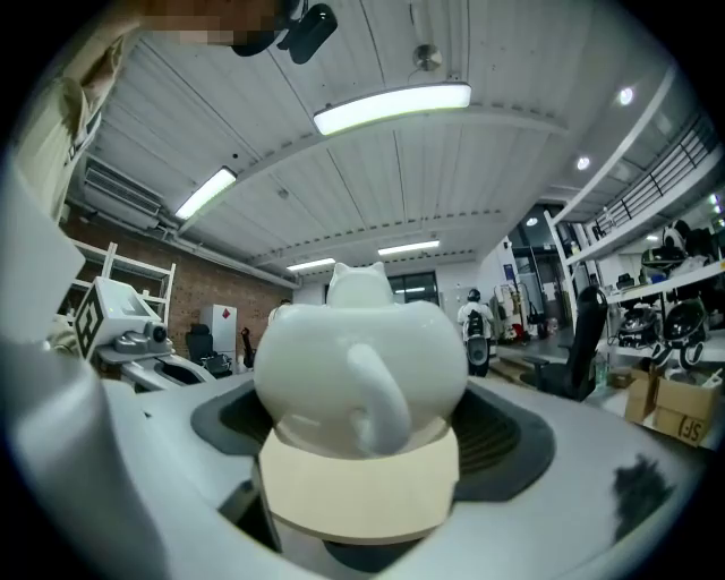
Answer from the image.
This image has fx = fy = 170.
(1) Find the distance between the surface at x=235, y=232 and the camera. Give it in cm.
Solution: 266.9 centimetres.
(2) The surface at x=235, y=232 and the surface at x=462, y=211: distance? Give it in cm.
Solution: 418.5 centimetres.
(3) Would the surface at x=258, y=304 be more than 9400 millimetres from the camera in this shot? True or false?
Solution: False.
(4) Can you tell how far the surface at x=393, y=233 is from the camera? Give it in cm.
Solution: 300.4 centimetres.
